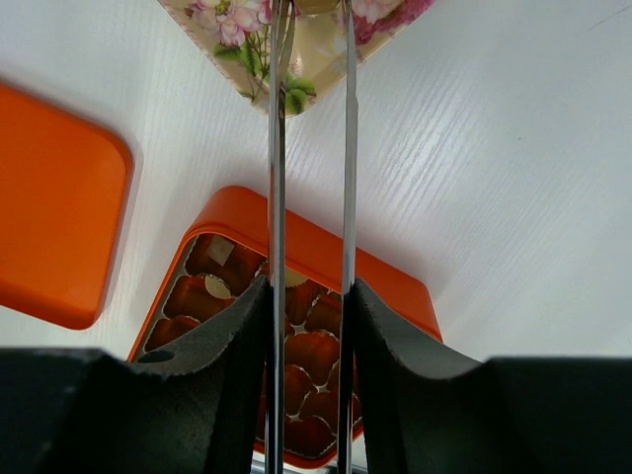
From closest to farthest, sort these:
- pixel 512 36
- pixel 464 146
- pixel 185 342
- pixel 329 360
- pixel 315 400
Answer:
pixel 185 342 < pixel 512 36 < pixel 464 146 < pixel 329 360 < pixel 315 400

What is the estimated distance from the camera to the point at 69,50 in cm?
22.4

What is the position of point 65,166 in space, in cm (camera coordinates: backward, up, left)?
(-26.1, 4.8, 17.2)

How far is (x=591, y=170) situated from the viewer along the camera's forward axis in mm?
241

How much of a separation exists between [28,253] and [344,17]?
292 millimetres

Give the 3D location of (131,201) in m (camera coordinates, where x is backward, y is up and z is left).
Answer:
(-0.273, 0.025, 0.132)

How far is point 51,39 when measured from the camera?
222mm

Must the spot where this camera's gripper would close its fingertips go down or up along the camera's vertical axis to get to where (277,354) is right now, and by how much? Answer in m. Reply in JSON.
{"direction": "down", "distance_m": 0.018}

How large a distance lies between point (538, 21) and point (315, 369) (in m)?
0.257

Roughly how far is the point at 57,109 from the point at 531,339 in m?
0.385

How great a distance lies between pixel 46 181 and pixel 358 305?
0.261 meters

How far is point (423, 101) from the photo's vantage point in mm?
227

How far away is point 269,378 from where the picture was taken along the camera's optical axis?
0.373 feet

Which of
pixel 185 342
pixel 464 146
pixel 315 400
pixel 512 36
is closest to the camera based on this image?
pixel 185 342

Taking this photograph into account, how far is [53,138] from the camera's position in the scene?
0.251 m

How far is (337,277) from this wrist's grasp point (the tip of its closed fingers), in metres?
0.085

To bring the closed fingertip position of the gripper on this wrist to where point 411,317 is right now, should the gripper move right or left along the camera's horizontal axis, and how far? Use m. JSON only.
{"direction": "right", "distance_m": 0.062}

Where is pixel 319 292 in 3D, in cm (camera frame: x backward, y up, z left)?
(-25.3, -3.7, -0.1)

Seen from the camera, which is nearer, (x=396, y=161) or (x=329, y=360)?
(x=396, y=161)

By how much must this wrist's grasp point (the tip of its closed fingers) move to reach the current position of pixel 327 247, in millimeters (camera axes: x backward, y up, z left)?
(-107, 11, -9)

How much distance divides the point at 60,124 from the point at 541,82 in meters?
0.294

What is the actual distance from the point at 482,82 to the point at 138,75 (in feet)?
0.661

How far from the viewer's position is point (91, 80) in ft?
0.762

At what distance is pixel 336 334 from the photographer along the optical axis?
26.8 cm

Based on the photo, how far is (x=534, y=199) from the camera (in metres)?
0.254

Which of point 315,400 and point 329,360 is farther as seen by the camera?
point 315,400
